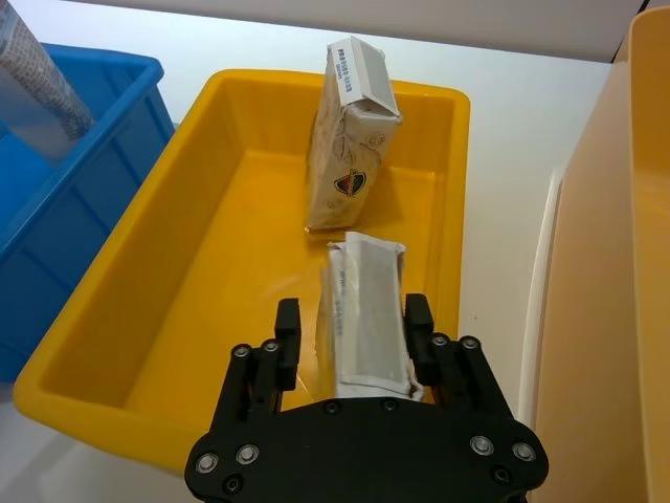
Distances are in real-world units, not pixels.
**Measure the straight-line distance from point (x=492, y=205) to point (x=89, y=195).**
Measured point to point, point (x=492, y=205) and point (x=89, y=195) are 27.9 cm apart.

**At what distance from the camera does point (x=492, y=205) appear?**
In this image, the depth of point (x=492, y=205) is roughly 30.8 cm.

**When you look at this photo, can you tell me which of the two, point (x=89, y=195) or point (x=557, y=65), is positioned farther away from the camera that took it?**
Of point (x=89, y=195) and point (x=557, y=65), the more remote from the camera is point (x=557, y=65).

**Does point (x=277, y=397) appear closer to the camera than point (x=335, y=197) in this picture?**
Yes

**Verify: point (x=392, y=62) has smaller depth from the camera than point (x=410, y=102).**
No

